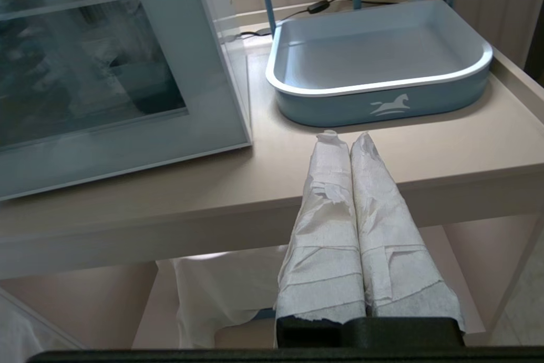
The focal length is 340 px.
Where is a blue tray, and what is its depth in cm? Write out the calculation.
Position in the image: (380, 97)
Opposite edges: (267, 79), (492, 47)
Size in pixels = sqrt((492 - 267)^2 + (79 - 47)^2) = 227 px
Physical size: about 33.6 cm
Distance = focal length * physical size / size in pixels = 340 * 33.6 / 227 = 50.3 cm
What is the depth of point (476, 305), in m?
0.77
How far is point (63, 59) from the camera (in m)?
0.38
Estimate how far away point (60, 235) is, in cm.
42.6
